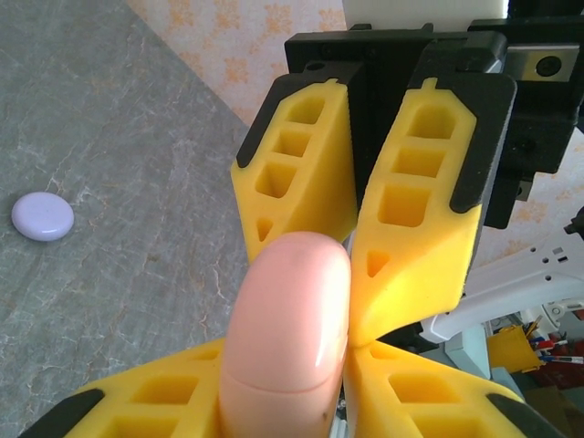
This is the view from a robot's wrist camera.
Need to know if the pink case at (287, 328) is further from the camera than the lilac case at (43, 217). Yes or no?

no

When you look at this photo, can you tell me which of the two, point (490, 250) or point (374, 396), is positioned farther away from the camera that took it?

point (490, 250)

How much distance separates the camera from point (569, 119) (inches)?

about 4.2 inches

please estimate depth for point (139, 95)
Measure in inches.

about 20.6 inches

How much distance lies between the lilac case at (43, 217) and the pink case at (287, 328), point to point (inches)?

about 14.0 inches

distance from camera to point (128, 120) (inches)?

about 19.0 inches

